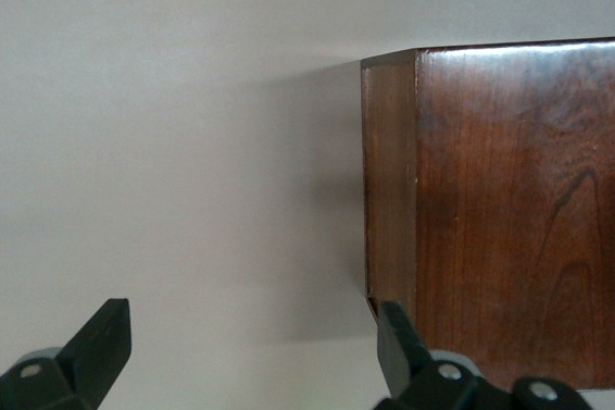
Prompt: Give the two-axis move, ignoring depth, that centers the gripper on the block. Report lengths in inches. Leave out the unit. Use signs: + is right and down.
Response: 7.8, -2.5

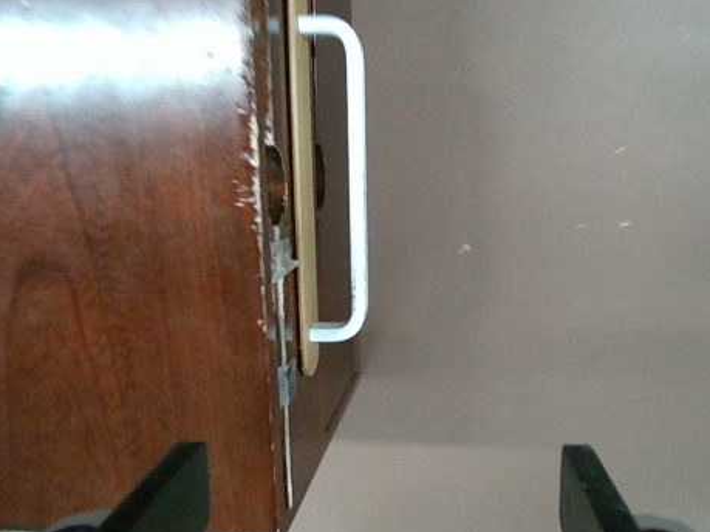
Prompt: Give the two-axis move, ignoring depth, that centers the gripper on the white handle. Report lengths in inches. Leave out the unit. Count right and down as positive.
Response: -1.3, -6.3

